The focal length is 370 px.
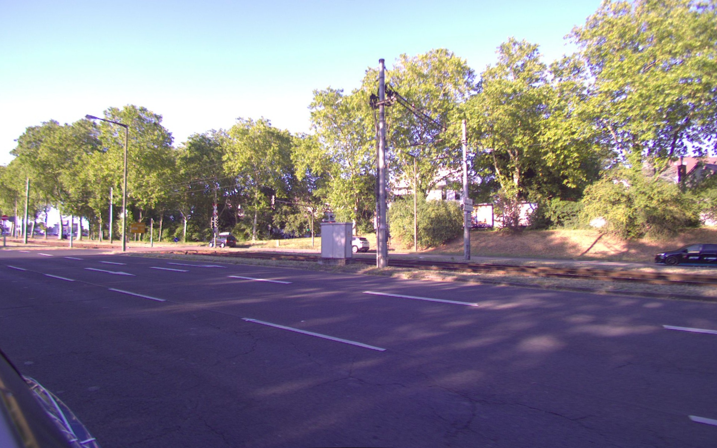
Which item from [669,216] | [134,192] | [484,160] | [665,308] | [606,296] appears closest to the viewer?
[665,308]

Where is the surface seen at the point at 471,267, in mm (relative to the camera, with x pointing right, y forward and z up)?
(5704, 17931, -2111)

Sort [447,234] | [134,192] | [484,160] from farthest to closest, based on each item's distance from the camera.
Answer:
[134,192]
[484,160]
[447,234]

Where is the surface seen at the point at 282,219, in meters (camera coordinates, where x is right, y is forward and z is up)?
(-11.47, 60.62, 0.54)

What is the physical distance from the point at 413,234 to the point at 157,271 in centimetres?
2712

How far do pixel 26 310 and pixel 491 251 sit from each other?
34.5 metres

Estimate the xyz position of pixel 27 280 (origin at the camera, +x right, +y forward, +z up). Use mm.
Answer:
(-11374, 13018, -1977)

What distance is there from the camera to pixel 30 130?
66912 mm

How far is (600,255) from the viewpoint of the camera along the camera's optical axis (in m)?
30.0

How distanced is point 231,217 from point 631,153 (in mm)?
68929

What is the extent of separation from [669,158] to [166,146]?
62549 millimetres

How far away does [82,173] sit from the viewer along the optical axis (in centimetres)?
5868

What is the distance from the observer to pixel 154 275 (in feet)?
47.9

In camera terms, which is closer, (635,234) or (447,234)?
(635,234)

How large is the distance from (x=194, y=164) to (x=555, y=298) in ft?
198

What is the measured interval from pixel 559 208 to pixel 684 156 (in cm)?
1057

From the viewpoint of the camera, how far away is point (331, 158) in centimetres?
4579

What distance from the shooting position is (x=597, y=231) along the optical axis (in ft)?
120

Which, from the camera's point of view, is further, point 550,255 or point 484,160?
point 484,160

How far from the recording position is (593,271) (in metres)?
16.2

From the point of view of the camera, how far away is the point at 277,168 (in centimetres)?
5668

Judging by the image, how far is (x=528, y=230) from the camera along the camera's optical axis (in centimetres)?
4103

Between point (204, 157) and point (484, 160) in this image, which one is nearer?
point (484, 160)
